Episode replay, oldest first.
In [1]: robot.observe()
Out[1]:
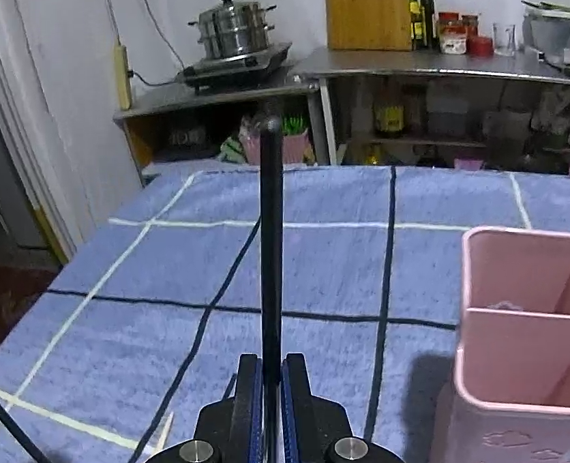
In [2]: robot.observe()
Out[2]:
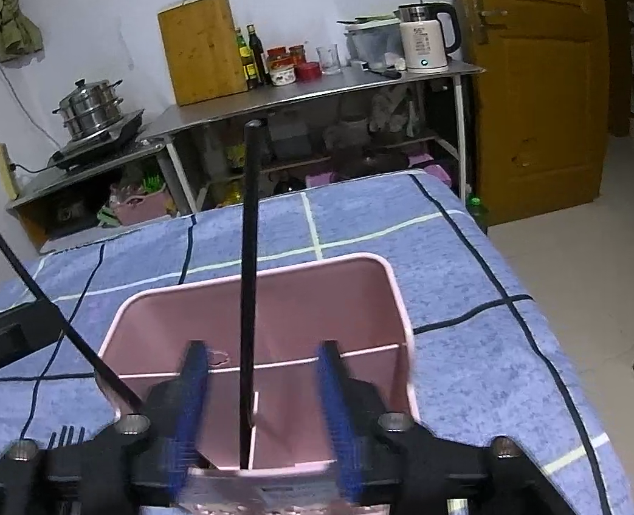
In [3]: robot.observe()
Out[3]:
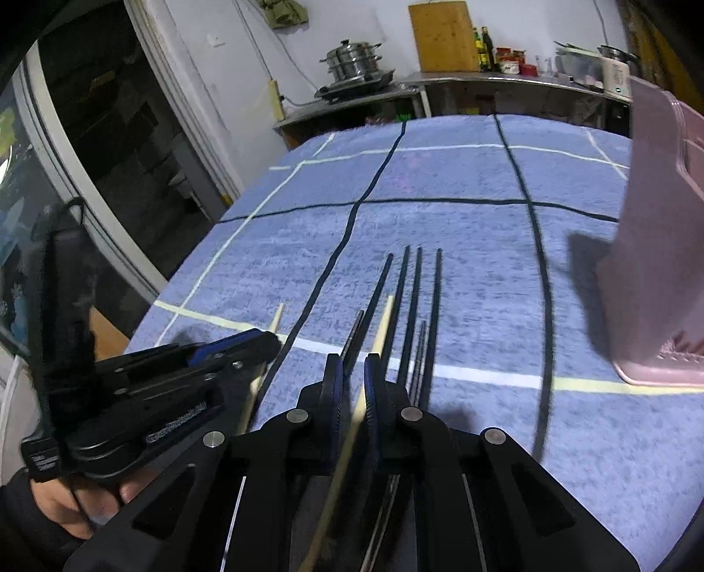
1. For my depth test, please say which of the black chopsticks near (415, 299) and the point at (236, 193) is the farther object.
The point at (236, 193) is deeper.
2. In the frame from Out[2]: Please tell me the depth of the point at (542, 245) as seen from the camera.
The point at (542, 245) sits about 1378 millimeters away.
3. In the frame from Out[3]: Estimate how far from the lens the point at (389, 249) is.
208 millimeters from the camera.
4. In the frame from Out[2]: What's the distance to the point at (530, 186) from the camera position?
I'd say 1457 millimeters.
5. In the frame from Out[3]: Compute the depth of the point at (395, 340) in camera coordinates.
Approximately 155 millimeters.
